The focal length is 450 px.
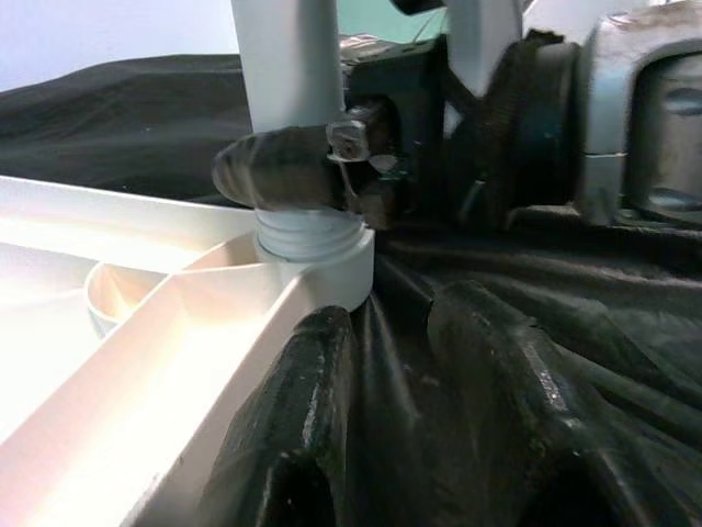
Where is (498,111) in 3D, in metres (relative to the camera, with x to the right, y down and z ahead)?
(0.033, -0.036, 0.104)

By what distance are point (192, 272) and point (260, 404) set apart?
4.31 inches

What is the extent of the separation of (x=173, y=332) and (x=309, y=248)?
0.191 feet

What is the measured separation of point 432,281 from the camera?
19.3cm

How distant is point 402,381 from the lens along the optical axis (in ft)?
0.512

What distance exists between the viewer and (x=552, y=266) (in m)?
0.198

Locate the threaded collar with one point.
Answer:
(309, 236)

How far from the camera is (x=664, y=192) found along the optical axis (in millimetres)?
97

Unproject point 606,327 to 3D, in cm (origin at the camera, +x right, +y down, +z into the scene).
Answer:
(9.7, 2.4, 17.1)

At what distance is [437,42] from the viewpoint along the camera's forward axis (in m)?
0.110

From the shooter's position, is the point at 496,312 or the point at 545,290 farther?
the point at 545,290

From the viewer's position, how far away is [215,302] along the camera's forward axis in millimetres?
167

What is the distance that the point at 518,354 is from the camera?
66mm

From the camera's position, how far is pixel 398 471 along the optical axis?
13.1 centimetres

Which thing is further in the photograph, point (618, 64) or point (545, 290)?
point (545, 290)

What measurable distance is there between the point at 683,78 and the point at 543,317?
106mm

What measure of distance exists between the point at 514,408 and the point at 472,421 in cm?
1.7
